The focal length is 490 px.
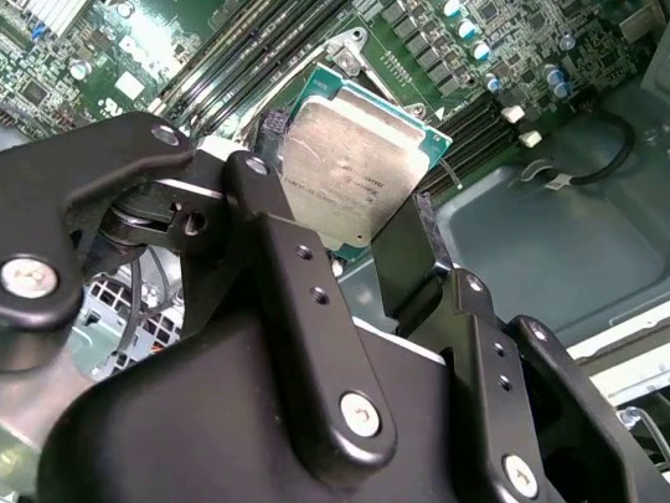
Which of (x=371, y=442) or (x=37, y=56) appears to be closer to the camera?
(x=371, y=442)

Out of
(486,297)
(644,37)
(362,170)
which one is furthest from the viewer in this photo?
(644,37)

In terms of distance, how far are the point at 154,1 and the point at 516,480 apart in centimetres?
27.0

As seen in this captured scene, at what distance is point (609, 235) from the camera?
0.226 meters

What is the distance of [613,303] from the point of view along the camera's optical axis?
195 mm

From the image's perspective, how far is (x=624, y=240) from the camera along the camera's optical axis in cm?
21.9

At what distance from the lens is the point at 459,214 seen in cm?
31.8

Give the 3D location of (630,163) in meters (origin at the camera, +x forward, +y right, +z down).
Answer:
(0.244, 0.143, -0.043)

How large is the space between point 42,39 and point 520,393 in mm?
292

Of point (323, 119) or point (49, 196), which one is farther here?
point (323, 119)

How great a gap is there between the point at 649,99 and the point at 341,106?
181 mm

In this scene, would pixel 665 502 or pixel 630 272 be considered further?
pixel 630 272

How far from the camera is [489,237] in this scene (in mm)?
284

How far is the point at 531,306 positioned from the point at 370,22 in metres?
0.164

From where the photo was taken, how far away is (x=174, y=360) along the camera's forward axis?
66mm

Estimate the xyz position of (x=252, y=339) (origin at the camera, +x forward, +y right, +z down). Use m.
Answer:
(0.076, -0.013, 0.014)

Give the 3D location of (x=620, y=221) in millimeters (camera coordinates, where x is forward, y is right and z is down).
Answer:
(228, 129, -13)

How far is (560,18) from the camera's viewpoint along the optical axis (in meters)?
0.259

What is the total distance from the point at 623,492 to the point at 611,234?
162mm

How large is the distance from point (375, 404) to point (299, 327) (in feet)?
0.050

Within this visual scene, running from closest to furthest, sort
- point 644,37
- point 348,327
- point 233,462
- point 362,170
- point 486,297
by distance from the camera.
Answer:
point 233,462, point 348,327, point 486,297, point 362,170, point 644,37

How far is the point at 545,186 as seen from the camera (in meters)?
0.279

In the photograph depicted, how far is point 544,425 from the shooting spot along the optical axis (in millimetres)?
112
